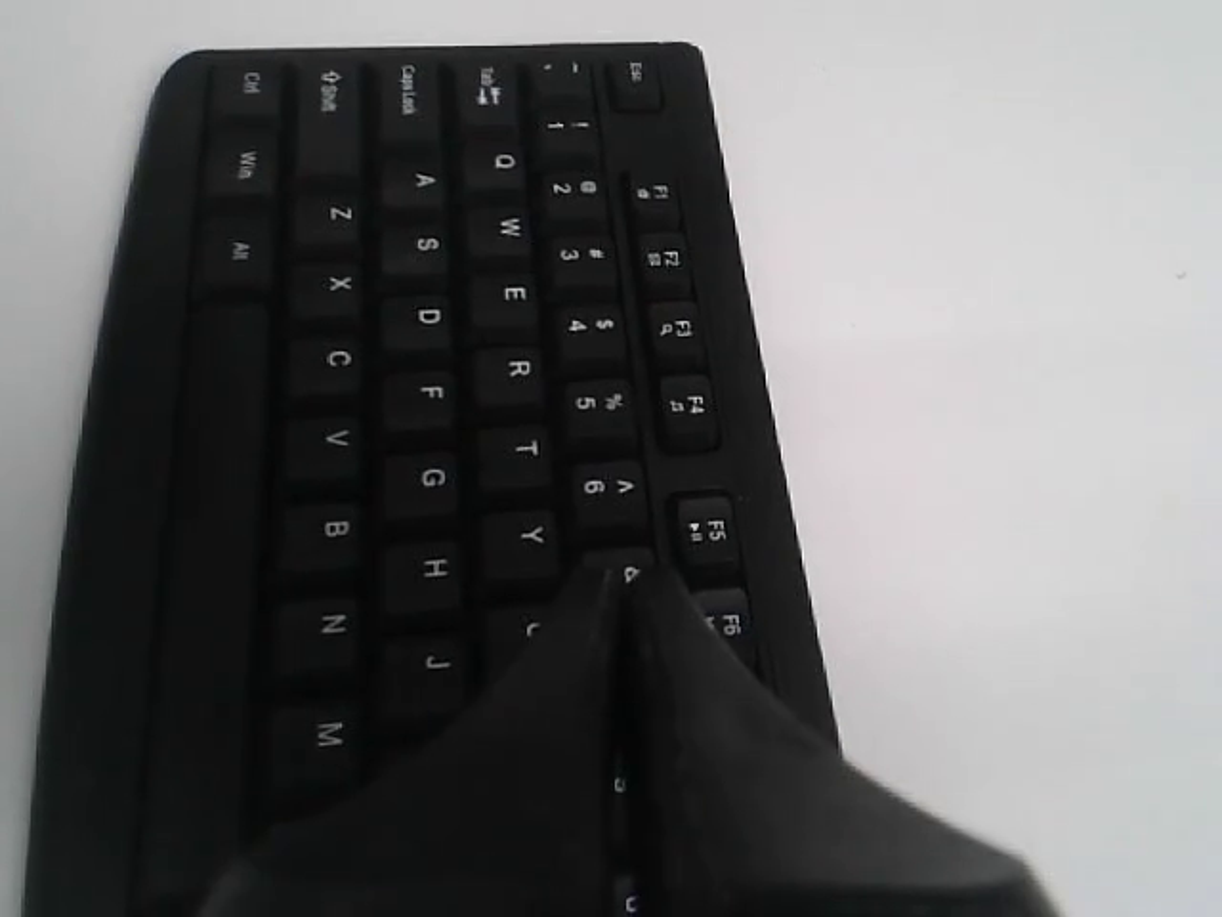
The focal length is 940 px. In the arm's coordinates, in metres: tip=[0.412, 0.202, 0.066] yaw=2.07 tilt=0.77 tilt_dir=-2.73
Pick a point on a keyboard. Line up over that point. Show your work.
Keyboard: at (426, 363)
Going straight down, the gripper lands at: (576, 737)
Error right in the picture ≈ -0.036 m
Error up in the picture ≈ 0.074 m
Picture right, in the arm's axes = (cos(yaw), sin(yaw)) = (cos(2.07), sin(2.07)) = (-0.479, 0.878)
Picture up, in the arm's axes = (-sin(yaw), cos(yaw)) = (-0.878, -0.479)
Move = error right * picture right + error up * picture up = -0.036 * (-0.479, 0.878) + 0.074 * (-0.878, -0.479) = (-0.048, -0.067) m
Target = tip + move = (0.412, 0.202) + (-0.048, -0.067) = (0.364, 0.135) m
Distance to move = sqrt((-0.048)^2 + (-0.067)^2) = 0.082 m
Lined up already (within 0.02 m)? 0.082 >= 0.02, so no
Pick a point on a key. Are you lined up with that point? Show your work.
Key: at (690, 411)
Going straight down, the gripper lands at: (576, 737)
Error right in the picture ≈ 0.021 m
Error up in the picture ≈ 0.065 m
Picture right, in the arm's axes = (cos(yaw), sin(yaw)) = (cos(2.07), sin(2.07)) = (-0.479, 0.878)
Picture up, in the arm's axes = (-sin(yaw), cos(yaw)) = (-0.878, -0.479)
Move = error right * picture right + error up * picture up = 0.021 * (-0.479, 0.878) + 0.065 * (-0.878, -0.479) = (-0.067, -0.013) m
Target = tip + move = (0.412, 0.202) + (-0.067, -0.013) = (0.345, 0.189) m
Distance to move = sqrt((-0.067)^2 + (-0.013)^2) = 0.068 m
Lined up (within 0.02 m)? 0.068 >= 0.02, so no
